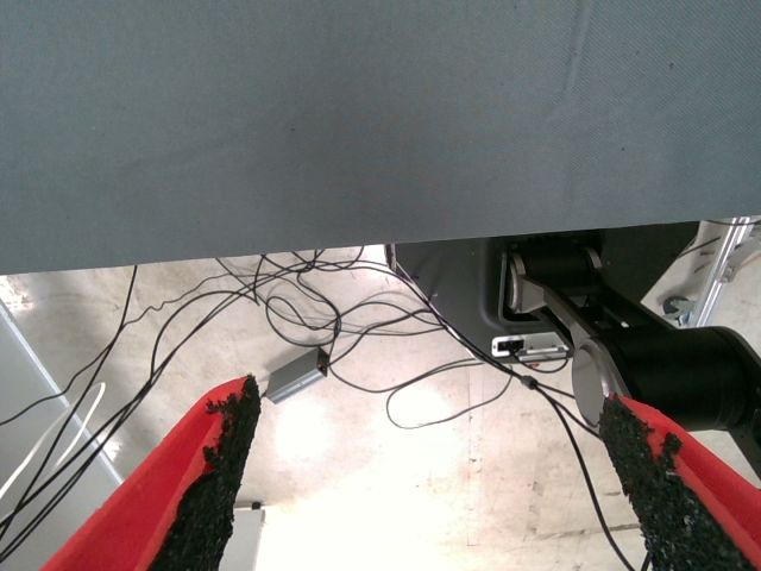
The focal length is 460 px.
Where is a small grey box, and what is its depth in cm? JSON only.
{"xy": [295, 376], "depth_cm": 144.5}
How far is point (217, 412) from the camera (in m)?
0.079
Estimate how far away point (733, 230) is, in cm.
117.4
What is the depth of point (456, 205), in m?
0.239
